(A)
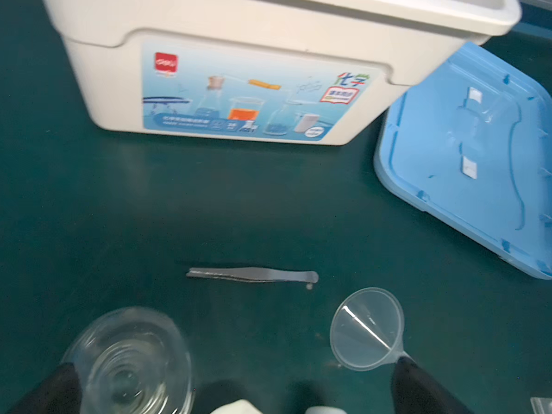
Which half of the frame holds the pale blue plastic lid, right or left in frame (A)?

right

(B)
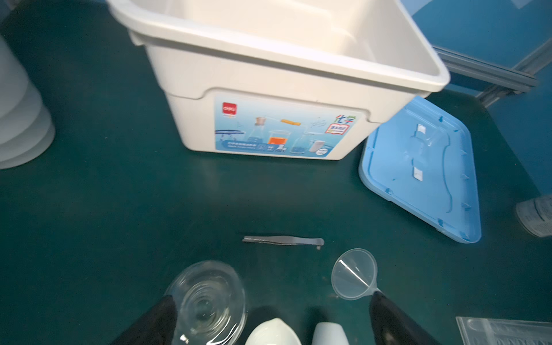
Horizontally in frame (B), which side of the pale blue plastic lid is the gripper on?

left

